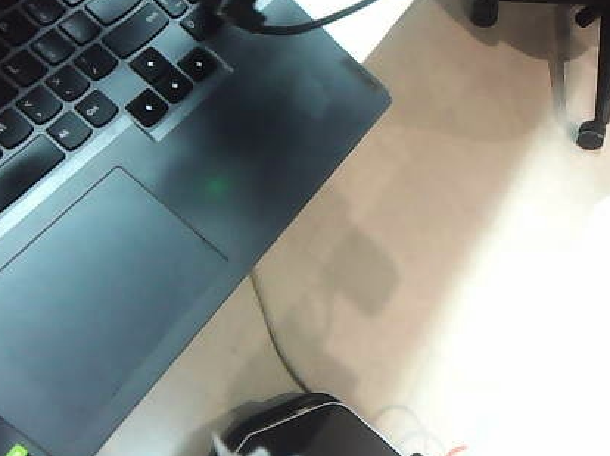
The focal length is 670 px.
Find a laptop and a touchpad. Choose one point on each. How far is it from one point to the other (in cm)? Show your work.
Laptop: pixel (87, 158), depth ≈ 33.6 cm
Touchpad: pixel (55, 334), depth ≈ 30.6 cm
Offset in the image plane ≈ 8.3 cm
Depth offset = 33.6 − 30.6 = 3.0 cm
Total distance = √(offset in the image plane² + depth offset²) = √(8.3² + 3.0²) = 8.8 cm
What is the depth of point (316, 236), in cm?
125.1
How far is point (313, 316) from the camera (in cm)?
120.1
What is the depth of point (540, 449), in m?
0.421
